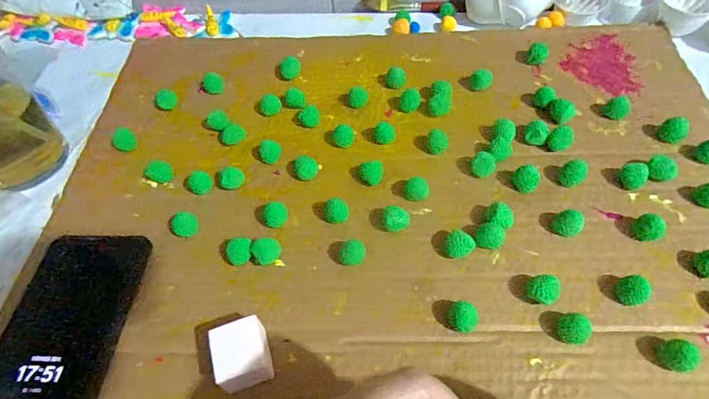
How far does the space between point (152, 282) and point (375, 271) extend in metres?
0.16

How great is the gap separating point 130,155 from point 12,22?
31.1 cm

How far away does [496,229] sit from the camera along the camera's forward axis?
30.5cm

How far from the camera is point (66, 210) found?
0.35 metres

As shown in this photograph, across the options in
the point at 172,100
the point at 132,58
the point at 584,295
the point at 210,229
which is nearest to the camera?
the point at 584,295

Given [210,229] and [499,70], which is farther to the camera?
[499,70]

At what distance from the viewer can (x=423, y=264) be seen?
30.6 centimetres

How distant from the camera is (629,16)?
18.02 inches

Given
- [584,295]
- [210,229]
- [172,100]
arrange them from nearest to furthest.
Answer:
[584,295] → [210,229] → [172,100]

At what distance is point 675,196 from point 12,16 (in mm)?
736

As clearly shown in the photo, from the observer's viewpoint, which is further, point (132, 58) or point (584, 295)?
point (132, 58)

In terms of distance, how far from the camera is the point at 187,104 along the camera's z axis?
1.373 feet

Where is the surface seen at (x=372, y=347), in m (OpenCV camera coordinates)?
(0.011, 0.097, 0.273)

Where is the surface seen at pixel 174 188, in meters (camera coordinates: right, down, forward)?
(-0.155, -0.010, 0.361)

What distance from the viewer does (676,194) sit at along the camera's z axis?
0.33 meters

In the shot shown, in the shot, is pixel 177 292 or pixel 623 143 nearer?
pixel 177 292

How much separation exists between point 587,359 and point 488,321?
0.06 metres

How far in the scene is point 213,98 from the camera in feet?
1.38

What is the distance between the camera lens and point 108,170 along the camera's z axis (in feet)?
1.23

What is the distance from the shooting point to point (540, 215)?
1.064 ft

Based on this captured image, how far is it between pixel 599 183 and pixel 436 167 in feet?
0.43

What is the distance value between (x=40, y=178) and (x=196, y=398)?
0.26 meters

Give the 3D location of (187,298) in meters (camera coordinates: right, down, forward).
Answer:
(-0.120, 0.071, 0.299)
